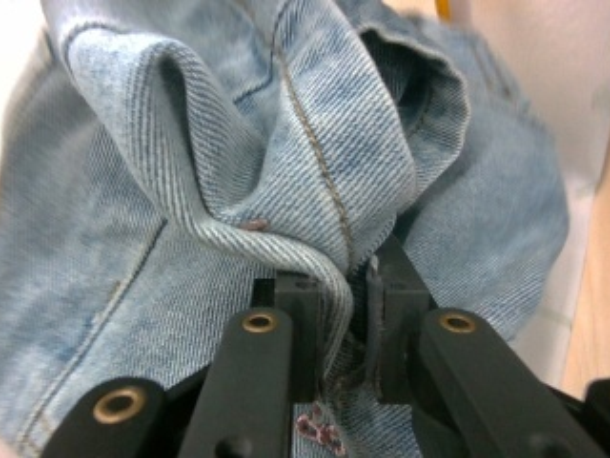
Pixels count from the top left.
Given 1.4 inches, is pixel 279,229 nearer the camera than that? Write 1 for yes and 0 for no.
0
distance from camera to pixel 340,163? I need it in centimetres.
Measured from the camera, pixel 340,163 is 8.4 centimetres away.
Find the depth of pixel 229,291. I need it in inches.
From where the picture was taken, pixel 229,291 is about 3.8 inches away.
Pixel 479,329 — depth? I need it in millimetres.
Pixel 479,329 lies at roughly 68 millimetres from the camera.
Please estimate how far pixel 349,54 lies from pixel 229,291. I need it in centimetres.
The distance separating pixel 349,54 and pixel 229,291 is roughly 6.0 centimetres.
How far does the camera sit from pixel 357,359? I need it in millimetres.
The camera is separated from pixel 357,359 by 89 millimetres.
